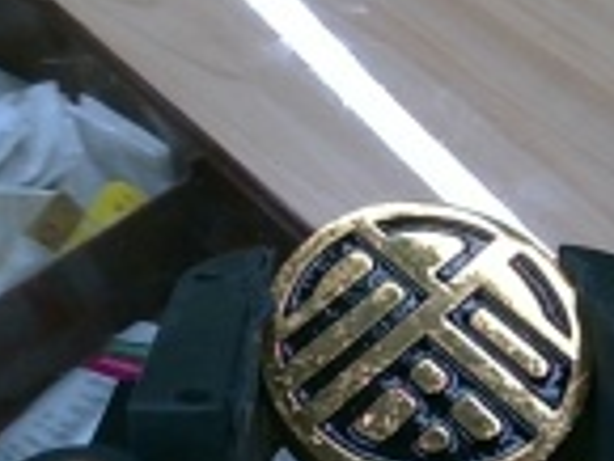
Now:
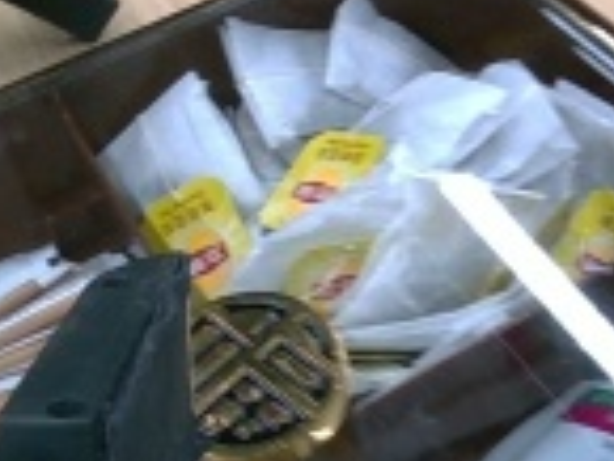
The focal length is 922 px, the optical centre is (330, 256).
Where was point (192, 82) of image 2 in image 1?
out of view
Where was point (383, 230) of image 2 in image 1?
out of view
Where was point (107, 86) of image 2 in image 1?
out of view
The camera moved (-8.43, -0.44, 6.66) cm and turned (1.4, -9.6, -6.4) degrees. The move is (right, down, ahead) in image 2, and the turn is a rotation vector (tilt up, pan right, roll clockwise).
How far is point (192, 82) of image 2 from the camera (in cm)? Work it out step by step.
Match in image 1: out of view, so can't triangulate
Depth ≈ 25.0 cm
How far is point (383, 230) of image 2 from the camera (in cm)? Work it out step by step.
Match in image 1: out of view, so can't triangulate
Depth ≈ 21.0 cm
